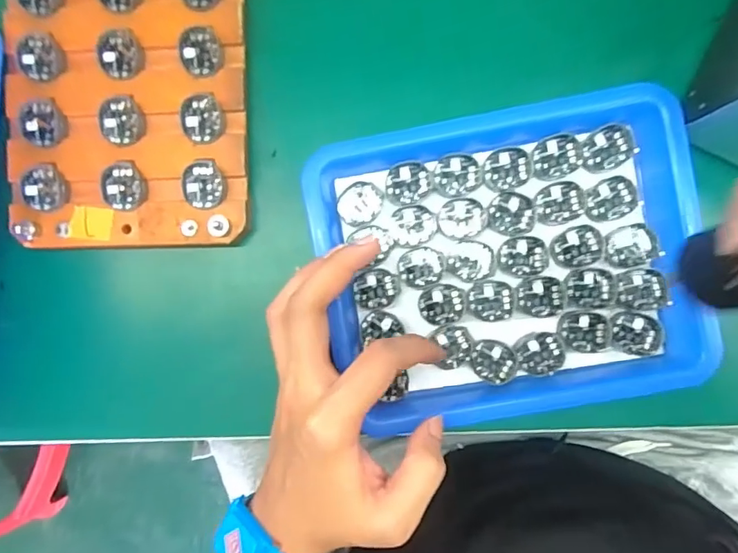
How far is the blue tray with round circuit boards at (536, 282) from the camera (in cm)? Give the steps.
Edge pixels: (316, 254), (696, 183)
Actual size ≈ 22.7 cm
Apparent size = √((696 − 316)² + (254 − 183)²) = 387 px
Focal length ≈ 500 px
Depth = focal length × actual size / apparent size = 500 × 22.7 / 387 = 29.3 cm
